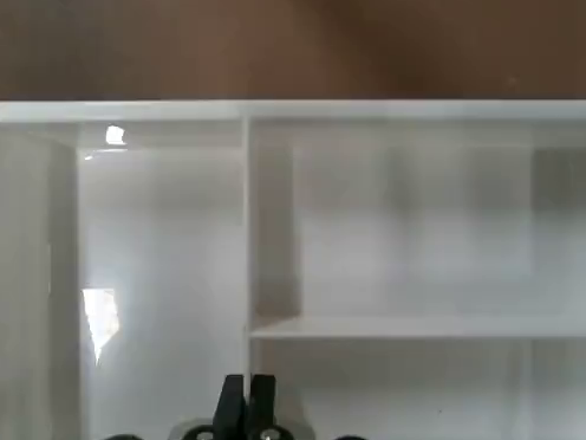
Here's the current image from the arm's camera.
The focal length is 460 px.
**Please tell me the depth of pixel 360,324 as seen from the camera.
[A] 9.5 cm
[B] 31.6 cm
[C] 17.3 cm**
[C] 17.3 cm

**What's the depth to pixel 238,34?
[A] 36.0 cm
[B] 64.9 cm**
[A] 36.0 cm

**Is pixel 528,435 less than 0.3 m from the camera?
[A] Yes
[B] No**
[A] Yes

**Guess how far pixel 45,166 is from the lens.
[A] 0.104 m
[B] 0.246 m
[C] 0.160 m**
[C] 0.160 m

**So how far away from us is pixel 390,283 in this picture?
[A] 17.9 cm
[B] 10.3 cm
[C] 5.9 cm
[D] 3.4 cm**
[A] 17.9 cm

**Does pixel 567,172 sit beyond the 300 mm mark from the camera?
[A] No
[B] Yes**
[A] No

